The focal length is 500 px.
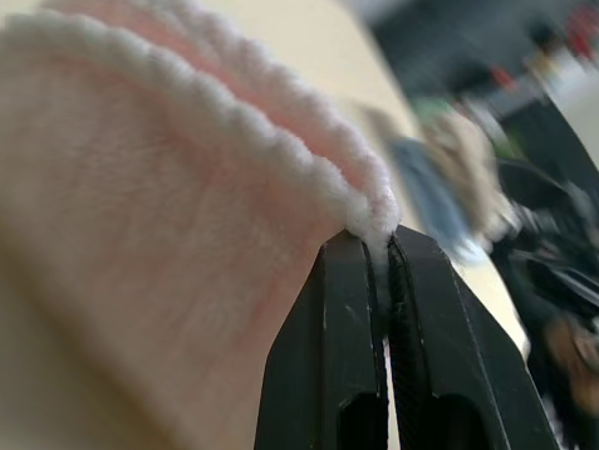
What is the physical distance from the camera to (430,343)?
64 millimetres

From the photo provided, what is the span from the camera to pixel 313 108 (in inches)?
3.89

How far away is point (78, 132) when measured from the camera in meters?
0.113

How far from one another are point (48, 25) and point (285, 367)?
0.089m

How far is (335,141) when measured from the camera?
0.096 metres

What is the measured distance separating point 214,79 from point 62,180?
4.7 centimetres

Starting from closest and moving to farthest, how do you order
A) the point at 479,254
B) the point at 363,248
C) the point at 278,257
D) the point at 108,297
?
the point at 363,248
the point at 278,257
the point at 108,297
the point at 479,254

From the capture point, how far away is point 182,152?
105 millimetres

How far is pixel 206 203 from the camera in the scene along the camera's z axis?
10.5 cm

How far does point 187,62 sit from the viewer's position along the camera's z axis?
0.346ft

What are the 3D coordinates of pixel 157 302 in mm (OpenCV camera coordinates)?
(-33, 18, 118)

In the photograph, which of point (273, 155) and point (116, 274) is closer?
point (273, 155)

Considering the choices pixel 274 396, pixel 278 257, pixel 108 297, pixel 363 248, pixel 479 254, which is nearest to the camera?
pixel 274 396

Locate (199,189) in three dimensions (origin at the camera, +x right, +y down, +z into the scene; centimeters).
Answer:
(-2.1, -0.8, 10.5)

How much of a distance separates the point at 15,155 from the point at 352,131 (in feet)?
0.274

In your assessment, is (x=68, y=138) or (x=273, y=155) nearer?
(x=273, y=155)

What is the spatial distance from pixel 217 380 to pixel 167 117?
0.203 feet

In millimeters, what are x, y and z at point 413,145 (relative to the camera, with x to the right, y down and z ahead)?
(135, -95, 578)

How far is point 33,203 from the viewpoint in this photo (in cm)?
12.5

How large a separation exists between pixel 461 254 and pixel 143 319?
0.484m

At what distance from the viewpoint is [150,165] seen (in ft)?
0.354

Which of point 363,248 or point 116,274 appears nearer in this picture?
point 363,248
